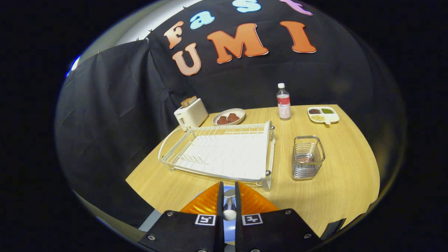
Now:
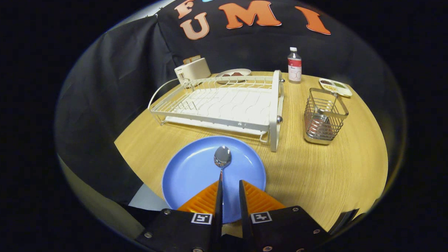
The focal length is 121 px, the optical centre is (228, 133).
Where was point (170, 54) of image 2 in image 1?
[166, 91]
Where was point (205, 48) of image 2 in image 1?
[200, 86]
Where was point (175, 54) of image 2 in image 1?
[171, 91]
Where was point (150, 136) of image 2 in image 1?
[163, 180]
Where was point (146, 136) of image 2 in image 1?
[159, 179]
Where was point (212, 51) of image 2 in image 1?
[207, 89]
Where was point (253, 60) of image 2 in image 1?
[245, 97]
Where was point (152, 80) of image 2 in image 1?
[152, 119]
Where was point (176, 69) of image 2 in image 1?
[175, 113]
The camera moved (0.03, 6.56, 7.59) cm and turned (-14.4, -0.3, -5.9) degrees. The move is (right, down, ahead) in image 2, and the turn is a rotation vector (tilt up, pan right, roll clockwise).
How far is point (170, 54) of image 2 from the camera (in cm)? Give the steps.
In image 1: (166, 91)
Lens distortion: too large to triangulate
Depth ≈ 72.3 cm
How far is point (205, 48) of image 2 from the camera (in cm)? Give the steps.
In image 1: (200, 86)
Lens distortion: too large to triangulate
Depth ≈ 63.1 cm
